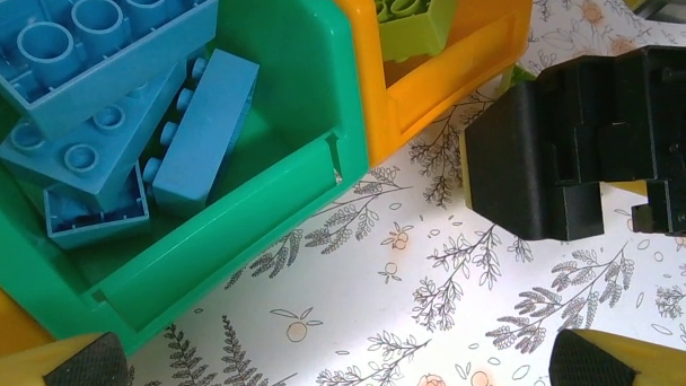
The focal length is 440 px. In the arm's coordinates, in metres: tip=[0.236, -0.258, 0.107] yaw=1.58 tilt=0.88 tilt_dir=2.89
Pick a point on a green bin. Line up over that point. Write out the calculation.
Green bin: at (246, 247)
Going straight down, the gripper lands at: (267, 360)
Offset right in the picture ≈ -0.015 m
Offset up in the picture ≈ 0.037 m
Picture right, in the arm's axes = (cos(yaw), sin(yaw)) = (cos(1.58), sin(1.58)) = (-0.009, 1.000)
Picture up, in the arm's axes = (-sin(yaw), cos(yaw)) = (-1.000, -0.009)
Move = offset right × picture right + offset up × picture up = -0.015 × (-0.009, 1.000) + 0.037 × (-1.000, -0.009) = (-0.037, -0.015) m
Goal = tip + move = (0.236, -0.258) + (-0.037, -0.015) = (0.199, -0.273) m
Length of the move = √((-0.037)² + (-0.015)²) = 0.040 m
Lined up already (within 0.02 m)? 0.040 ≥ 0.02, so no
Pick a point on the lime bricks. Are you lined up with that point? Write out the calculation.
Lime bricks: at (410, 5)
Going straight down, the gripper lands at: (267, 360)
Offset right in the picture ≈ 0.046 m
Offset up in the picture ≈ 0.143 m
Picture right, in the arm's axes = (cos(yaw), sin(yaw)) = (cos(1.58), sin(1.58)) = (-0.009, 1.000)
Picture up, in the arm's axes = (-sin(yaw), cos(yaw)) = (-1.000, -0.009)
Move = offset right × picture right + offset up × picture up = 0.046 × (-0.009, 1.000) + 0.143 × (-1.000, -0.009) = (-0.143, 0.045) m
Goal = tip + move = (0.236, -0.258) + (-0.143, 0.045) = (0.093, -0.213) m
Length of the move = √((-0.143)² + 0.045²) = 0.150 m
Lined up (within 0.02 m)? 0.150 ≥ 0.02, so no
